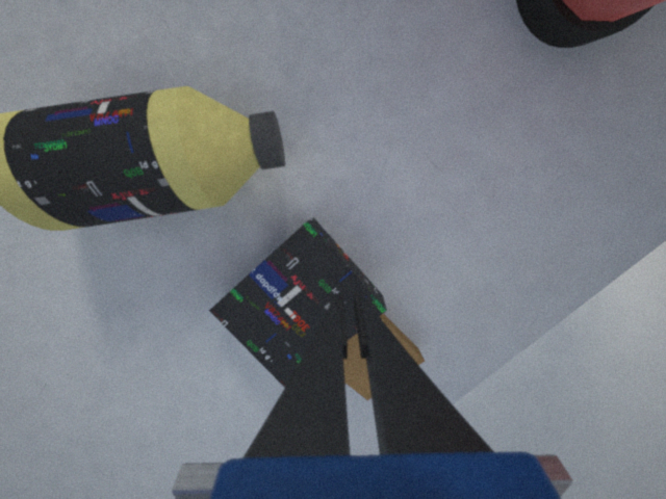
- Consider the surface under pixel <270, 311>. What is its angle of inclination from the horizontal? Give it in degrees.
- 14 deg
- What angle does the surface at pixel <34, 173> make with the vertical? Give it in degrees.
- 89 deg
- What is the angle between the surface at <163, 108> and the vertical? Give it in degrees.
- 51 deg
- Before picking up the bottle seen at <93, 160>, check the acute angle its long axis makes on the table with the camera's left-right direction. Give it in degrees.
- 8 deg
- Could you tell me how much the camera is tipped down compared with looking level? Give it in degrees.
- 68 deg
